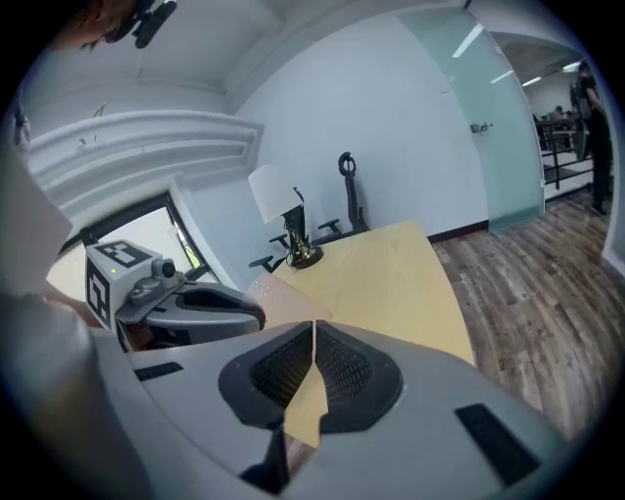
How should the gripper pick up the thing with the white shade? Grip it firmly by its dark stem rather than the shade, and keep it upright.
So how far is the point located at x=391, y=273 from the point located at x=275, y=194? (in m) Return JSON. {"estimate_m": 0.404}
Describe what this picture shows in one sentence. A wide-angle view from a gripper shows a light wooden table with a white-shaded lamp on it, a second gripper at the left, and a glass door leading to another room where a person in dark clothes stands.
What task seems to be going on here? Probably handling a lamp on a table with two grippers.
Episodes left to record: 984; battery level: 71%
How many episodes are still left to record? 984 episodes
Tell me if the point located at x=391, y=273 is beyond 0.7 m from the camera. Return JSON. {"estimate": false}
